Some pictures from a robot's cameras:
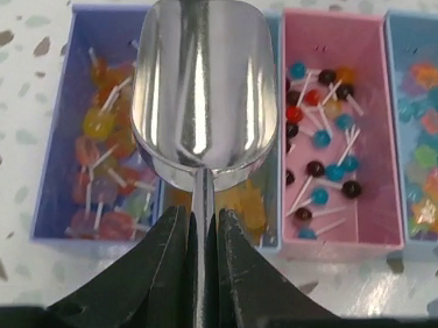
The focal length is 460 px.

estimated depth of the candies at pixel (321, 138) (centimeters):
35.4
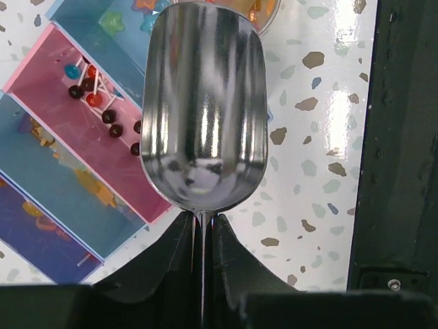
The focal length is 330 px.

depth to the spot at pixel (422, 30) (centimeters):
26.5
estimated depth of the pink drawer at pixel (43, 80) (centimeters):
29.6
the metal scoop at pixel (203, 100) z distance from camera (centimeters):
12.6
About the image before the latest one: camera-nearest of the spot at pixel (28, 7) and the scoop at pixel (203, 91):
scoop at pixel (203, 91)
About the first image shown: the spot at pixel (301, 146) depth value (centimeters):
35.9
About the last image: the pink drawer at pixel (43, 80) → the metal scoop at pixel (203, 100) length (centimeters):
23.5
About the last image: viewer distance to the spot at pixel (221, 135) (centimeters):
12.7
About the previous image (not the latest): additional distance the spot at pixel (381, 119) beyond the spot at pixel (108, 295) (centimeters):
22.8
